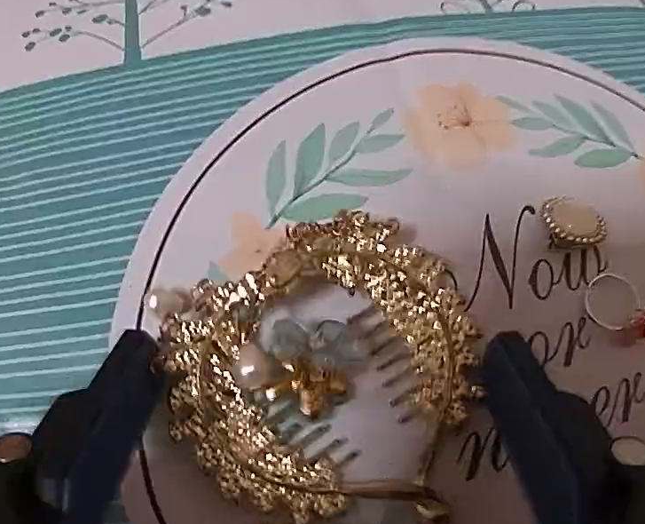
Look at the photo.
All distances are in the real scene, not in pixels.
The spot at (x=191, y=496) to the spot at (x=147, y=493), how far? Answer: 10 mm
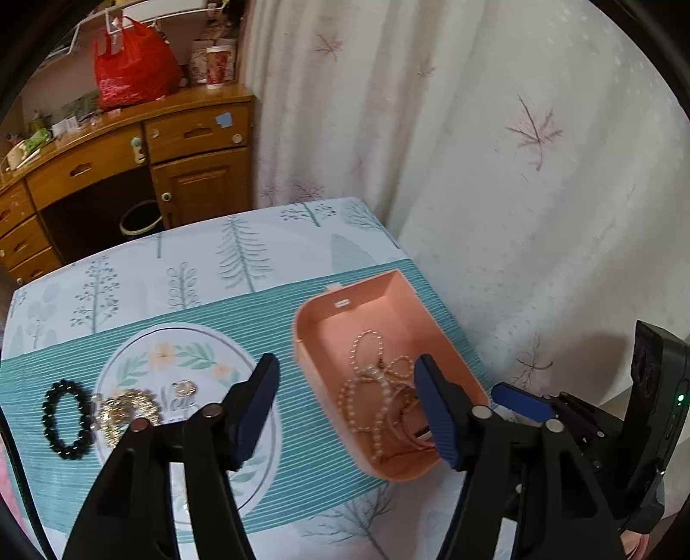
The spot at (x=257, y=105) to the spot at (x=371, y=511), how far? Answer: 928 mm
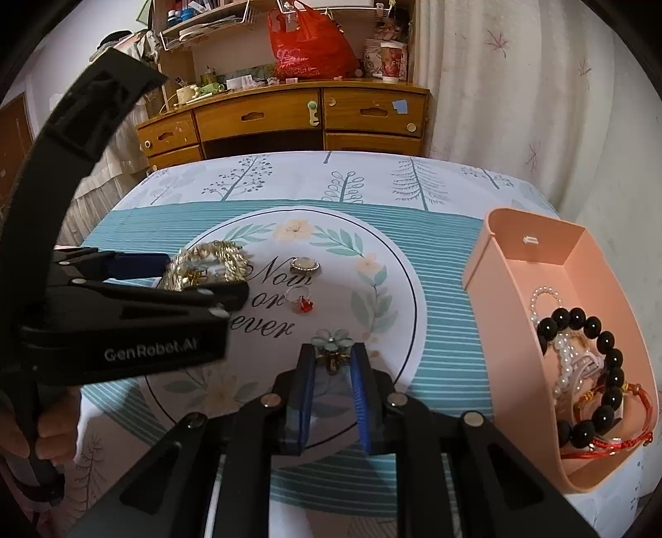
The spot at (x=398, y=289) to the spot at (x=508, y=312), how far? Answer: 73 mm
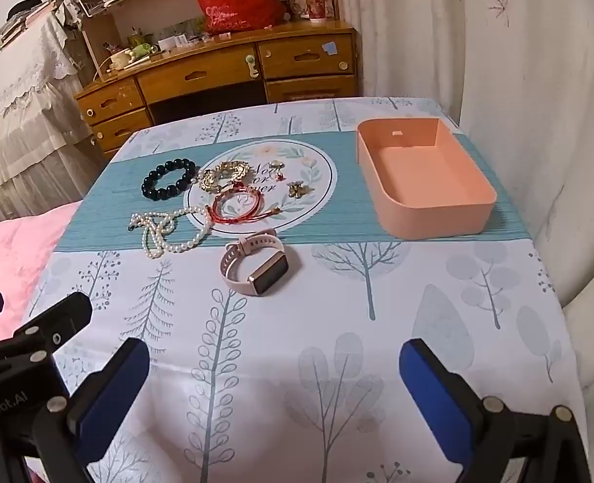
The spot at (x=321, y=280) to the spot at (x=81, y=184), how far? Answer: 1422 mm
